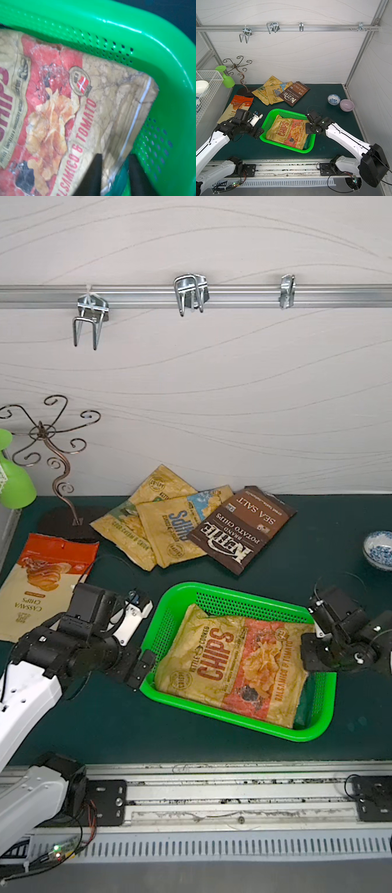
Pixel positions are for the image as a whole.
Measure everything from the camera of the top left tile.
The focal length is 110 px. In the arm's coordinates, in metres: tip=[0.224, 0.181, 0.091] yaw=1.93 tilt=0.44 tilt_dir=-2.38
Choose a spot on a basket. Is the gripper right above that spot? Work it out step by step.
Basket: pixel (157, 40)
Where the gripper would land: (114, 157)
Error right in the picture ≈ 0.030 m
Error up in the picture ≈ 0.086 m
Picture right, in the arm's axes = (cos(yaw), sin(yaw)) = (cos(1.93), sin(1.93)) = (-0.352, 0.936)
Picture up, in the arm's axes = (-sin(yaw), cos(yaw)) = (-0.936, -0.352)
Move = error right · picture right + error up · picture up = 0.030 · (-0.352, 0.936) + 0.086 · (-0.936, -0.352) = (-0.091, -0.002) m
Target = tip + move = (0.224, 0.181) + (-0.091, -0.002) = (0.133, 0.179) m
Length of the move = √((-0.091)² + (-0.002)²) = 0.091 m
Lined up (within 0.02 m)? 0.091 ≥ 0.02, so no
